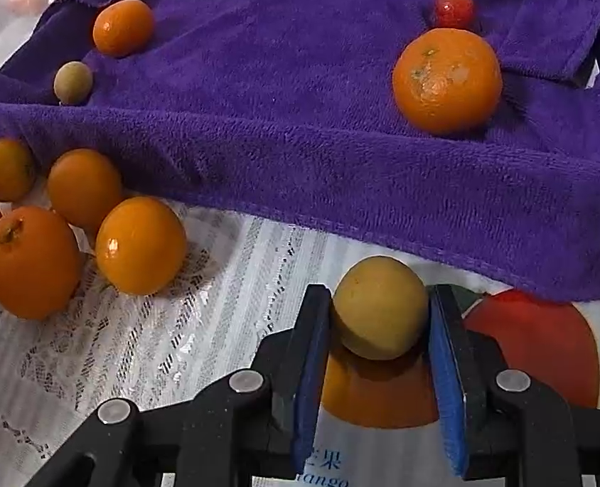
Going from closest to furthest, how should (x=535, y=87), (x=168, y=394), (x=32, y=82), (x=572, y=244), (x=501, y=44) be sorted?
(x=572, y=244)
(x=168, y=394)
(x=535, y=87)
(x=501, y=44)
(x=32, y=82)

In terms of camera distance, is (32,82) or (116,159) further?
(32,82)

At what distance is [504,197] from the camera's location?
0.356 feet

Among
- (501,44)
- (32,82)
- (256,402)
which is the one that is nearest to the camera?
(256,402)

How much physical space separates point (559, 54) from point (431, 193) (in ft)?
0.333

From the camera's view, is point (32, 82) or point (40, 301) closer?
point (40, 301)

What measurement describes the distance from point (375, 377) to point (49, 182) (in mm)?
144

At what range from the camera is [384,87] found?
6.89 inches

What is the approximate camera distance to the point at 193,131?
136 mm

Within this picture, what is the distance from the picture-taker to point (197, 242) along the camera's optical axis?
15.7 cm

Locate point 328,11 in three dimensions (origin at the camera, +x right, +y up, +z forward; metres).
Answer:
(0.012, 0.128, 0.220)

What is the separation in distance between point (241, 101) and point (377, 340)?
128 millimetres

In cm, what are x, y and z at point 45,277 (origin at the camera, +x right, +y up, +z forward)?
(-9.2, -1.5, 13.9)

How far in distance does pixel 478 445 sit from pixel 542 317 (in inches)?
2.60

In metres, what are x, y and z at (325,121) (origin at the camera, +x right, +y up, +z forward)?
(0.010, 0.049, 0.172)

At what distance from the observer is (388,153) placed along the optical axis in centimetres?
11.5

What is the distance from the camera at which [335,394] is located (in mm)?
119

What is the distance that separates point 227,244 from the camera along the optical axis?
0.154 meters

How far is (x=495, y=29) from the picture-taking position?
7.21 inches

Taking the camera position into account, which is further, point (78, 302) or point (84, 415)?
point (78, 302)

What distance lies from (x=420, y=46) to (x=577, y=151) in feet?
0.228

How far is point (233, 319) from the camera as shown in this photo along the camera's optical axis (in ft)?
0.455

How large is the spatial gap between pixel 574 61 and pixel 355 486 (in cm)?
17.5
